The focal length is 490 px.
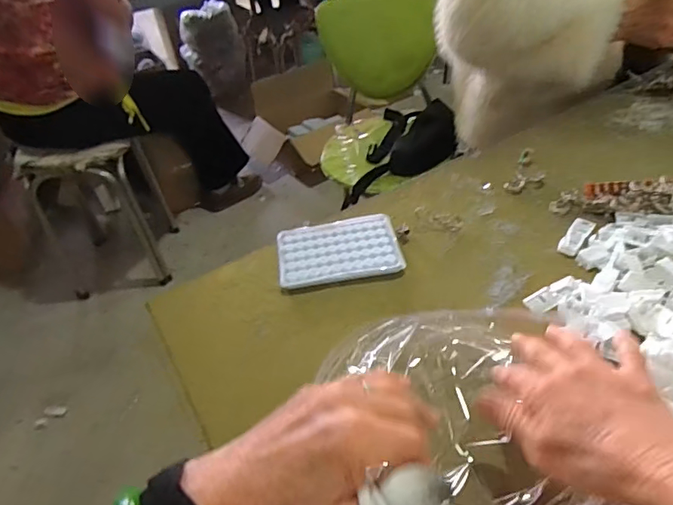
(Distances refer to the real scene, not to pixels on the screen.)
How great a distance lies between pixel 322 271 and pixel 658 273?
32.0 centimetres

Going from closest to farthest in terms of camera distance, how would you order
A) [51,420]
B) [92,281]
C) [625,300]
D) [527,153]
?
[625,300] < [527,153] < [51,420] < [92,281]

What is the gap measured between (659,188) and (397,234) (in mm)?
292

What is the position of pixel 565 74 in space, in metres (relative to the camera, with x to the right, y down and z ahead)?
(0.363, -0.281, 0.776)

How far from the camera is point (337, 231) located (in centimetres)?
56.1

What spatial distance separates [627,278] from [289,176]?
1680mm

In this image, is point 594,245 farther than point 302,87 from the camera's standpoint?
No

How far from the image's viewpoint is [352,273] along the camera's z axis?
509 mm

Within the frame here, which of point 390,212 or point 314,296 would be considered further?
point 390,212

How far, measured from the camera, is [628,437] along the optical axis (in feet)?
0.83

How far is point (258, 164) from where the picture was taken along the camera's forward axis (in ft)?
6.55

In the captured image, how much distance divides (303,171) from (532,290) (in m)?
1.62

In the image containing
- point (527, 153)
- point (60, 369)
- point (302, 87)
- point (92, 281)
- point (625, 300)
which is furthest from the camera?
point (302, 87)

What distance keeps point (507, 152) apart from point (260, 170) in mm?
1450

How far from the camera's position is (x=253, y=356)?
1.467 feet

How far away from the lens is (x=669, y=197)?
0.53m

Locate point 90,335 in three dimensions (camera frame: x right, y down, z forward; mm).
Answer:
(-718, 242, 1426)

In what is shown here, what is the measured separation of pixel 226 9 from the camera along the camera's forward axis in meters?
2.53

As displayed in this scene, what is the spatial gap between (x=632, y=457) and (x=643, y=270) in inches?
10.32

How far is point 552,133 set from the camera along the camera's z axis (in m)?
0.68

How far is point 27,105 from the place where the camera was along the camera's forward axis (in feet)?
4.04

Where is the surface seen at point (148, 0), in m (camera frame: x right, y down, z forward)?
(-0.642, -0.863, 1.676)

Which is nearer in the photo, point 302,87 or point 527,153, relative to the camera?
point 527,153
